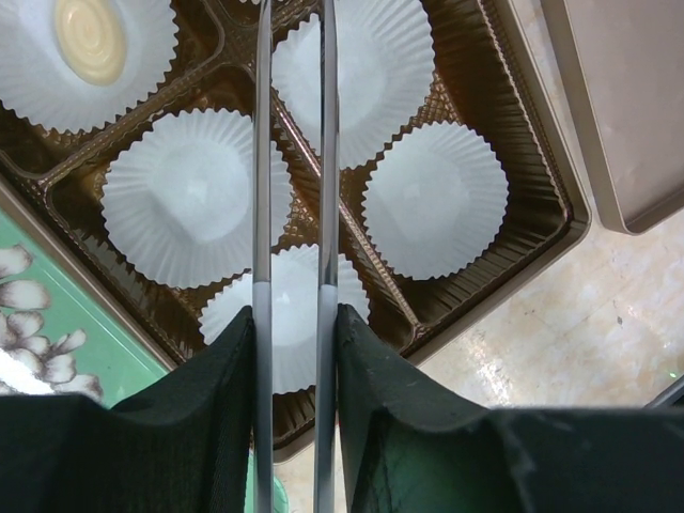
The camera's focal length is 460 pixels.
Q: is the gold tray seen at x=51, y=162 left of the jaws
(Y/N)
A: Y
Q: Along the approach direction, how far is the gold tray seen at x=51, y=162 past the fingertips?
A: 5.8 centimeters along the approach axis.
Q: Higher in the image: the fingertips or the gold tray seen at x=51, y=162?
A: The gold tray seen at x=51, y=162 is higher in the image.
